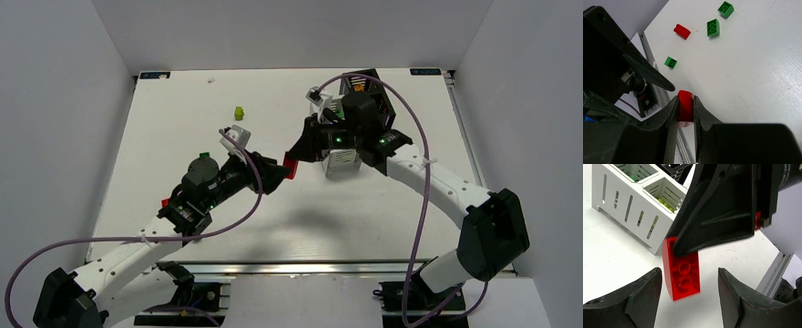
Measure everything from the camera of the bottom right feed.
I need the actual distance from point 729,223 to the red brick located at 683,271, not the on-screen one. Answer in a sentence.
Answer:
It's about 0.066 metres.
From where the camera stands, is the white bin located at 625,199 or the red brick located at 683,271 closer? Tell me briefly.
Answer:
Going with the red brick.
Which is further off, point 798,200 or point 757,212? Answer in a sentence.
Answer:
I think point 798,200.
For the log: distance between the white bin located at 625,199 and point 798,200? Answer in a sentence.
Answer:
The distance is about 0.594 metres.
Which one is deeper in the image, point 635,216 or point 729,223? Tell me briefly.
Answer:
Probably point 635,216.
